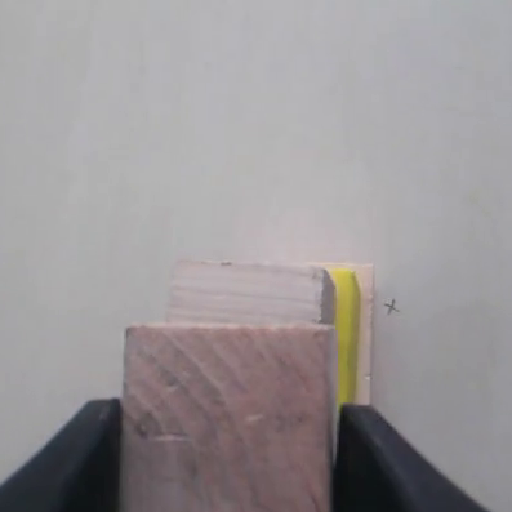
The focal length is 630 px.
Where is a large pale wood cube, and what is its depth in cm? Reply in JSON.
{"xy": [227, 439], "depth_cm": 10.0}
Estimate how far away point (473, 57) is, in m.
0.383
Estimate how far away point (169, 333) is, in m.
0.113
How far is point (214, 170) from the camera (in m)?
0.408
